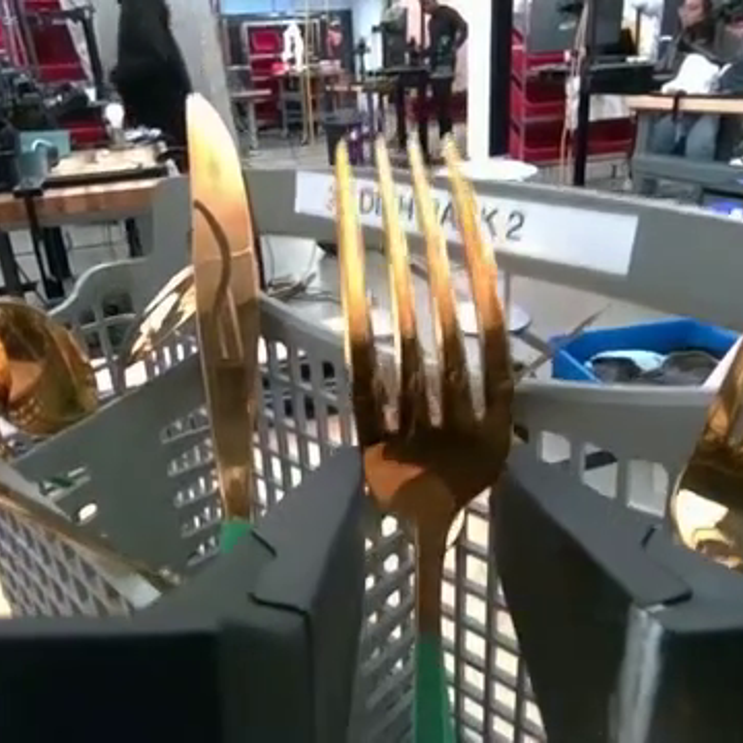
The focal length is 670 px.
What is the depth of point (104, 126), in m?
2.73
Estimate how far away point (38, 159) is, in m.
1.64
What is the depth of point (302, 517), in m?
0.08
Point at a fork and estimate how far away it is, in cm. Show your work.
Position in the image: (432, 457)
Edge pixels: (359, 445), (510, 429)
Apparent size = √((510 - 359)² + (445 - 429)²) = 152 px
Real size ≈ 2.2 cm
Distance from the camera = focal length · real size / apparent size = 670 · 2.2 / 152 = 9.7 cm
